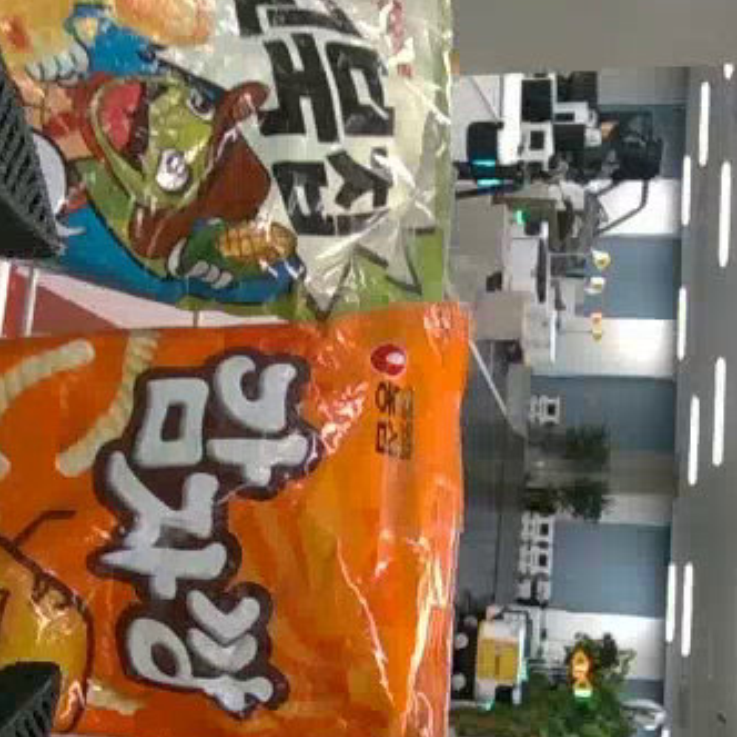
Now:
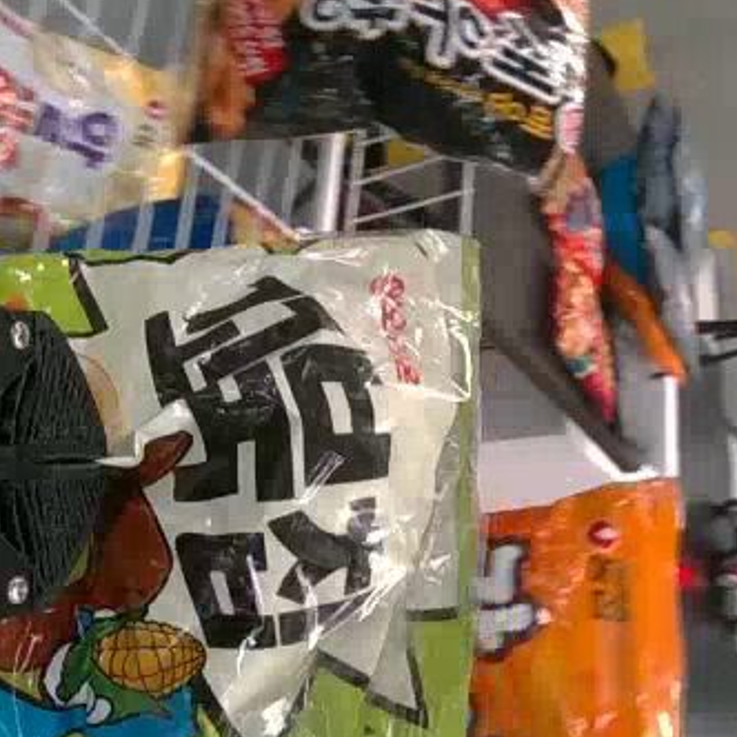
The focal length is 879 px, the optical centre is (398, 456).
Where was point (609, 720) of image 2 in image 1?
[384, 566]
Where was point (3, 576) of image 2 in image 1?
moved
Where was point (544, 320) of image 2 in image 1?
hidden
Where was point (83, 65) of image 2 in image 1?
out of view
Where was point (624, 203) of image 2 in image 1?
hidden
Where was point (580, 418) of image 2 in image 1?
hidden
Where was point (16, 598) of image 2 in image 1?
moved
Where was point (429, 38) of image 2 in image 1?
out of view
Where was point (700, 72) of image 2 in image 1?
out of view
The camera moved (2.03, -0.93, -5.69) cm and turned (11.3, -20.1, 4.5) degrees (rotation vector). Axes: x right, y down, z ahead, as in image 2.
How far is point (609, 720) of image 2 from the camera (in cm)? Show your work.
In image 1: (384, 566)
Lens distortion: small
With the camera's turn undone = (384, 566) rotated by (-11.3, 20.1, -4.5) degrees = (729, 751)
Shift in x = 729 − 609 = 120 px
Pixels from centre = 729 − 398 = 331 px
Depth = (focal length × move right − pixels from centre × move ahead) / shift = (879 × 2.03 − 331 × (-5.69)) / 120 = (1784.37 − (-1883.39)) / 120 = 3667.76 / 120 = 30.6 cm
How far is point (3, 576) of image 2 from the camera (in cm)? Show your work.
In image 1: it moved, so can't triangulate
Estimated depth ≈ 14.6 cm
